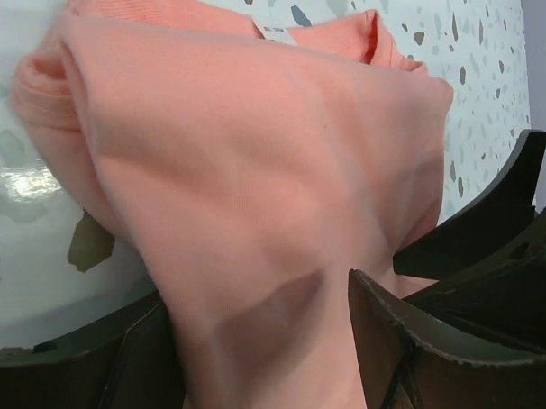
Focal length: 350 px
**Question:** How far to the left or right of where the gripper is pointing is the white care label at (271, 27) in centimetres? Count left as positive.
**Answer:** +0.2

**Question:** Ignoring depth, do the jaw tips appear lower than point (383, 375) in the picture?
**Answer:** Nope.

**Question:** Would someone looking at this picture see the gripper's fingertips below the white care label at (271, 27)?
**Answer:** Yep.

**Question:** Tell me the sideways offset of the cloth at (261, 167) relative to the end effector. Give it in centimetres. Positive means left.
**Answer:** +0.4

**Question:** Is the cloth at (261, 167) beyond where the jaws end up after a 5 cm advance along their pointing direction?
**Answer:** Nope.

